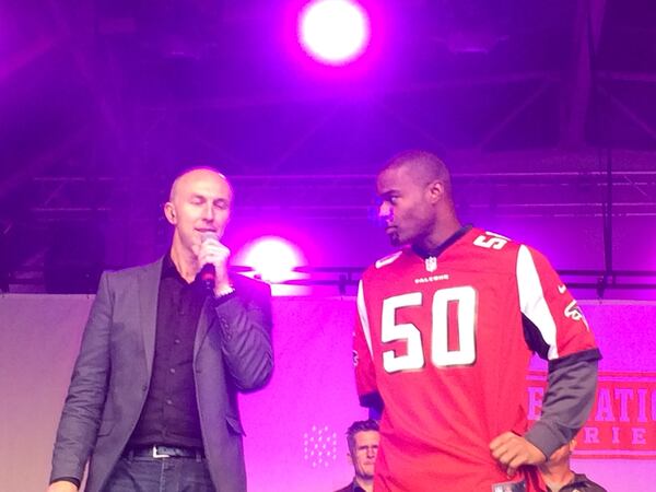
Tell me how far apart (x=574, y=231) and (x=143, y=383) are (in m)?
8.47

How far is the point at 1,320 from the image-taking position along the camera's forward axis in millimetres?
7254

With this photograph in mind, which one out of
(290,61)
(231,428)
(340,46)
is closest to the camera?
(231,428)

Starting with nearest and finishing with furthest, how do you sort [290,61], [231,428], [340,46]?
[231,428] → [340,46] → [290,61]

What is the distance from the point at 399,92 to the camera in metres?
9.32

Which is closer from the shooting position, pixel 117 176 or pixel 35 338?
pixel 35 338

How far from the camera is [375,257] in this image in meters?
11.0

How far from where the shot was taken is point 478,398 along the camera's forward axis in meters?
2.68

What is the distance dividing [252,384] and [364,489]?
130 inches

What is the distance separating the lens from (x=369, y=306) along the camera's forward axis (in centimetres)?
298

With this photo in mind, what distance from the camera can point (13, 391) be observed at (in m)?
7.03

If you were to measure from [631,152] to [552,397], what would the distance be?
27.4 feet

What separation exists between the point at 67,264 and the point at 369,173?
313 centimetres

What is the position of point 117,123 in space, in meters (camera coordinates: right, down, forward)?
(-1.74, -1.01, 8.24)

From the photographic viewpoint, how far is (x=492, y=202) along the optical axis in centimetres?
962

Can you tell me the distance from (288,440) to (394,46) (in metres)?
3.53

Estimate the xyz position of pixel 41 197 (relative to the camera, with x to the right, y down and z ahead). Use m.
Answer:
(-2.89, -0.49, 10.06)

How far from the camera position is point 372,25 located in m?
6.74

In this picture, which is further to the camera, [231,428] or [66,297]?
[66,297]

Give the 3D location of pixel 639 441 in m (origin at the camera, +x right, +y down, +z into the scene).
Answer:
(2.10, 1.31, 6.73)

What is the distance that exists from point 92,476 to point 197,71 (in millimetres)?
6617

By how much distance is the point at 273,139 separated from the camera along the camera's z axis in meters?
10.2
